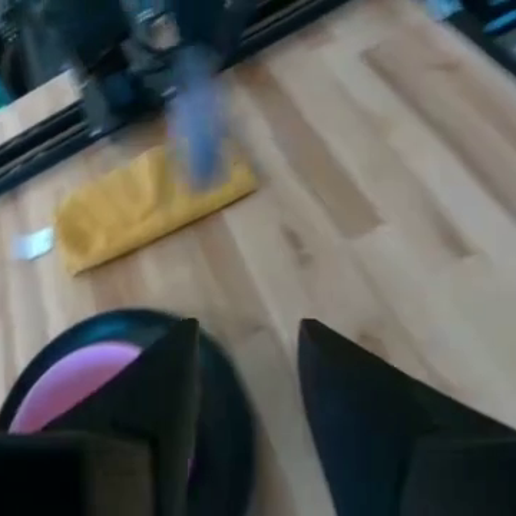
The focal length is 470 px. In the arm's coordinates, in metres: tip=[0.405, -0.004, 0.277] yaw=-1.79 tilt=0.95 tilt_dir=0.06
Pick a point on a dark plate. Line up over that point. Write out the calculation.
Dark plate: pixel (135, 324)
Where the gripper would land: (368, 478)
Gap right in the picture: about -0.190 m
Gap up in the picture: about 0.140 m
Picture right, in the arm's axes = (cos(yaw), sin(yaw)) = (cos(-1.79), sin(-1.79)) = (-0.217, -0.976)
Picture up, in the arm's axes = (-sin(yaw), cos(yaw)) = (0.976, -0.217)
Move = gap right * picture right + gap up * picture up = -0.190 * (-0.217, -0.976) + 0.140 * (0.976, -0.217) = (0.178, 0.155) m
Goal = tip + move = (0.405, -0.004) + (0.178, 0.155) = (0.583, 0.151) m
Distance to move = sqrt(0.178^2 + 0.155^2) = 0.236 m
Lined up already (within 0.02 m)? 0.236 >= 0.02, so no
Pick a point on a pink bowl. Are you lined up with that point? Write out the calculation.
Pink bowl: pixel (75, 377)
Where the gripper would land: (368, 478)
Gap right in the picture: about -0.210 m
Gap up in the picture: about 0.075 m
Picture right, in the arm's axes = (cos(yaw), sin(yaw)) = (cos(-1.79), sin(-1.79)) = (-0.217, -0.976)
Picture up, in the arm's axes = (-sin(yaw), cos(yaw)) = (0.976, -0.217)
Move = gap right * picture right + gap up * picture up = -0.210 * (-0.217, -0.976) + 0.075 * (0.976, -0.217) = (0.119, 0.189) m
Goal = tip + move = (0.405, -0.004) + (0.119, 0.189) = (0.524, 0.185) m
Distance to move = sqrt(0.119^2 + 0.189^2) = 0.223 m
Lined up (within 0.02 m)? 0.223 >= 0.02, so no
